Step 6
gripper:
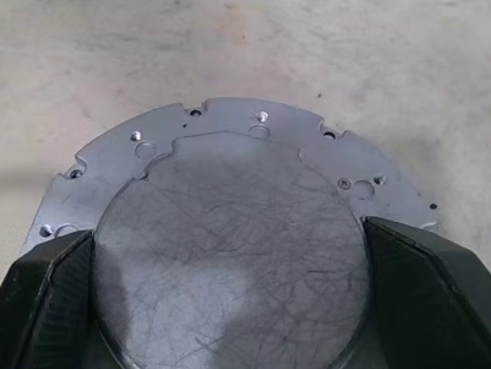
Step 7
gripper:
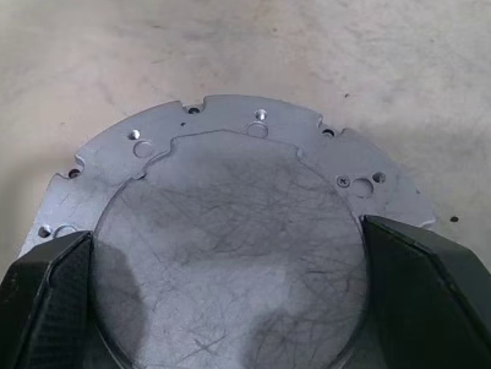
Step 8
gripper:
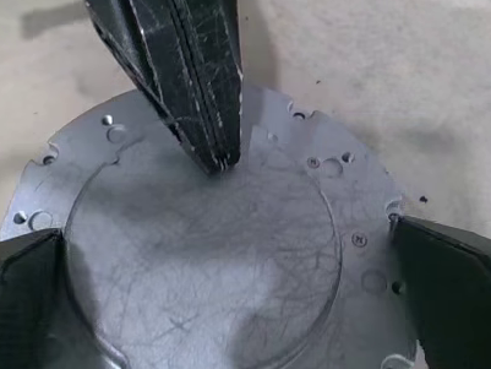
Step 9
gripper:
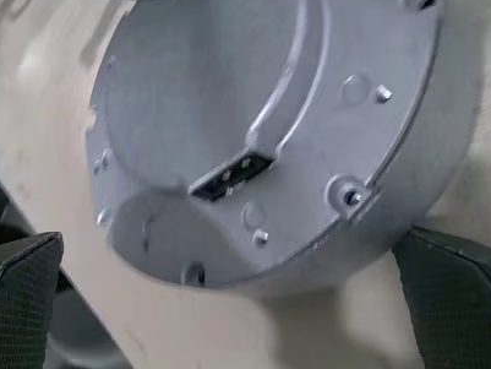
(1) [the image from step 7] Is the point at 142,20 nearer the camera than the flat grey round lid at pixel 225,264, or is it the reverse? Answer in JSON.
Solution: {"value": "flat grey round lid at pixel 225,264"}
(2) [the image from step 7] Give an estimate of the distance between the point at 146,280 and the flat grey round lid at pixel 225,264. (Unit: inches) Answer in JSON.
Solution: {"value_in": 0.6}
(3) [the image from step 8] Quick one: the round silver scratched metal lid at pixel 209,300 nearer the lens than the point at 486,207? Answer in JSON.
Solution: {"value": true}
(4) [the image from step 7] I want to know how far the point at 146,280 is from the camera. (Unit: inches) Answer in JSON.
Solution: {"value_in": 3.7}
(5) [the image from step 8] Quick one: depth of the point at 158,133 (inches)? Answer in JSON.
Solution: {"value_in": 4.4}
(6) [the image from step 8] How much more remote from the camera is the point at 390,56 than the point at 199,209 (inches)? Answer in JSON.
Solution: {"value_in": 2.4}
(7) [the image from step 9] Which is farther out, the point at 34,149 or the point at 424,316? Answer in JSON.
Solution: {"value": "point at 34,149"}
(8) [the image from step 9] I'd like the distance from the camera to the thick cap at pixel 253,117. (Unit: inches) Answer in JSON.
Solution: {"value_in": 3.7}
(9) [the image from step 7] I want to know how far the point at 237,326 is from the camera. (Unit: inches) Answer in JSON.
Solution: {"value_in": 3.6}
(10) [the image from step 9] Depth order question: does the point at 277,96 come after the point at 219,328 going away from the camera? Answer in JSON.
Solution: {"value": false}
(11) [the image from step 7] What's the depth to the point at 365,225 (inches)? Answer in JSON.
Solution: {"value_in": 4.1}
